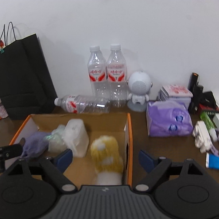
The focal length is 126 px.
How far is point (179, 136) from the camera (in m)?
0.330
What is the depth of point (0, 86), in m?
0.376
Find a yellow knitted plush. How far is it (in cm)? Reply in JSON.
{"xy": [106, 155], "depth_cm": 22.0}
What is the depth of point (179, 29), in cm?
27.5
